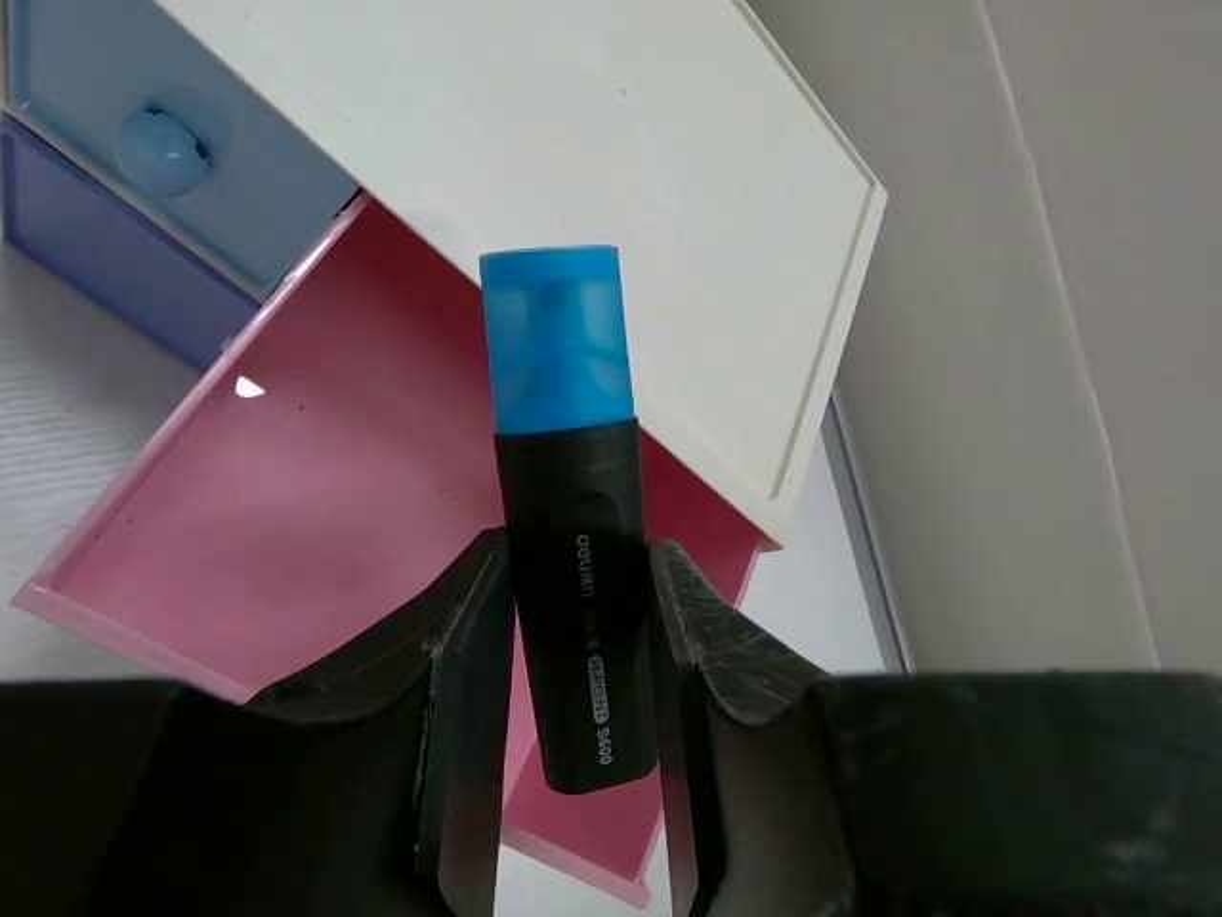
Tell which is farther away: the blue cap or the pale blue drawer at pixel (77, 86). Answer: the pale blue drawer
Would the blue cap make it through a 1 centimetre-wide passage? Answer: no
I need the actual distance from the blue cap at pixel (556, 341) to the pulled-out pink drawer at pixel (287, 535), not the on-screen one. Report lengths in centimeters. A rough figure will do. Answer: 12 centimetres
